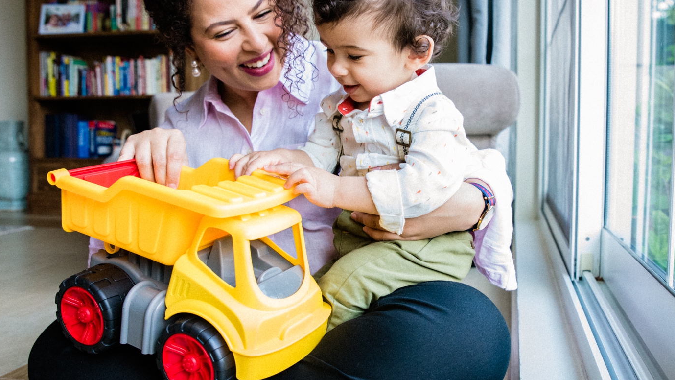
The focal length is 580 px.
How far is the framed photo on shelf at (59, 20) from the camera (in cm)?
374.0
